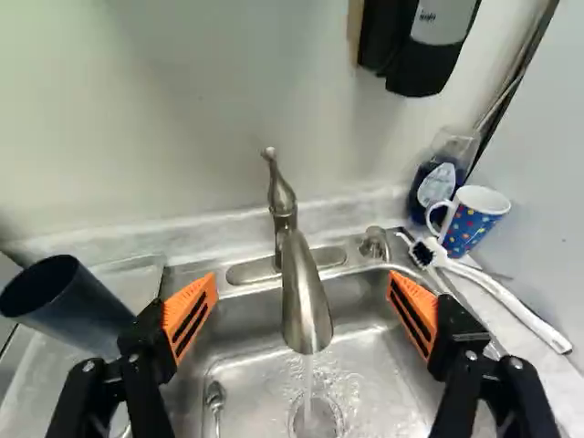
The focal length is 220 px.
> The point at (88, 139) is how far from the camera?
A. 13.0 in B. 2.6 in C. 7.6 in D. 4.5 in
A
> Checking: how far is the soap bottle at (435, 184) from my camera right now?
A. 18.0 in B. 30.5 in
A
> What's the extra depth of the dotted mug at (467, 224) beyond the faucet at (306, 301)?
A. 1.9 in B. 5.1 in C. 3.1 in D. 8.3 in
D
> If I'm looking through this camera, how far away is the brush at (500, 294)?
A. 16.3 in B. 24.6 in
A
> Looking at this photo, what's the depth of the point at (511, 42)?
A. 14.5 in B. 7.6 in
A
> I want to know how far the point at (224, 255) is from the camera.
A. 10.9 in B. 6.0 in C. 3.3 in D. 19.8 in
D
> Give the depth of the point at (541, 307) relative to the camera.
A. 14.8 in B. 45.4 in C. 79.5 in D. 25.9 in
A
